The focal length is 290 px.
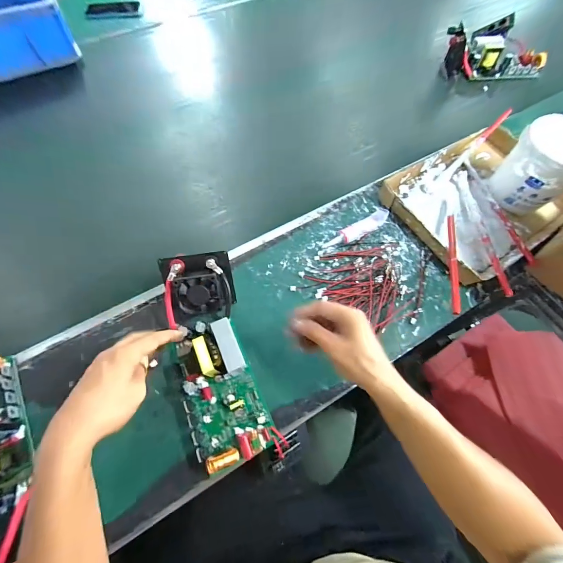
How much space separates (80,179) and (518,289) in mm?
1033

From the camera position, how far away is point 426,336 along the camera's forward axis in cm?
43.7

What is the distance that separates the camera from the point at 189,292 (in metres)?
0.408

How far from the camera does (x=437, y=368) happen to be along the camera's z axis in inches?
38.30

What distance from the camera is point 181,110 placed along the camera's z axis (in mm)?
957

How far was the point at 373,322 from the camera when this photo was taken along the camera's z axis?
1.421 ft

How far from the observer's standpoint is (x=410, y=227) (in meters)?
0.512

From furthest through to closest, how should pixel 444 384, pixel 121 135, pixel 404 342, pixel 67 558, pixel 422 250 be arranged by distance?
pixel 444 384
pixel 121 135
pixel 422 250
pixel 404 342
pixel 67 558

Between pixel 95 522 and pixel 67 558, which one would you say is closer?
pixel 67 558

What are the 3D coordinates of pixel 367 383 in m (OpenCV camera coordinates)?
(0.094, 0.110, 0.311)

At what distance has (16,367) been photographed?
16.39 inches

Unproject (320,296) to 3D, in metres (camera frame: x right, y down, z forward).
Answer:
(0.062, 0.024, 0.450)

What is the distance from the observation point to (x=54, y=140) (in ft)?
2.341

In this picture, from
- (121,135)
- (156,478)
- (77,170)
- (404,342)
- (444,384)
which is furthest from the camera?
(444,384)

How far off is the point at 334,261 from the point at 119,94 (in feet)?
2.603

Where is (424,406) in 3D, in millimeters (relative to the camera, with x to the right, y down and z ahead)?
(161, 139, 321)

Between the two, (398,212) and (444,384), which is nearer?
(398,212)

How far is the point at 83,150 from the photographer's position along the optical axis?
76.2 cm

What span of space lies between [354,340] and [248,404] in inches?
7.10

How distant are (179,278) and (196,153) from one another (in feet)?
2.547

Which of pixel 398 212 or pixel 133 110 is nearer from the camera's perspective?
pixel 398 212

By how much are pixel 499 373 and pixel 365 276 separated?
70.2cm

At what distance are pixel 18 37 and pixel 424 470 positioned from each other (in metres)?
1.122
